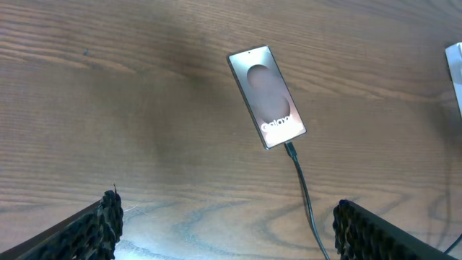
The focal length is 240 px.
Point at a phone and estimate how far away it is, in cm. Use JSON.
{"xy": [278, 122], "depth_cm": 37.1}
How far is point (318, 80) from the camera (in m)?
0.418
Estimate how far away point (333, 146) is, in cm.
39.6
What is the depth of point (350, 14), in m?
0.477
